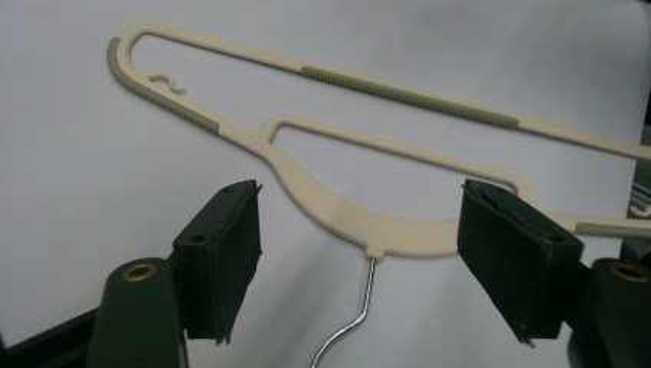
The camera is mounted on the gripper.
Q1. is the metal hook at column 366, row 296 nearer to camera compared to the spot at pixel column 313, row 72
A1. Yes.

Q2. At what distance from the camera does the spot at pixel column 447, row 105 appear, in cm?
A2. 22.5 cm.

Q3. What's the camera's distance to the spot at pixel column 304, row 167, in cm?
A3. 18.4 cm.

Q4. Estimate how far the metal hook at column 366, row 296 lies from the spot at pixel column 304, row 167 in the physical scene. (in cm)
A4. 7.6 cm.

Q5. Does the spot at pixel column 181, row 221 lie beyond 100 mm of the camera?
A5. Yes.

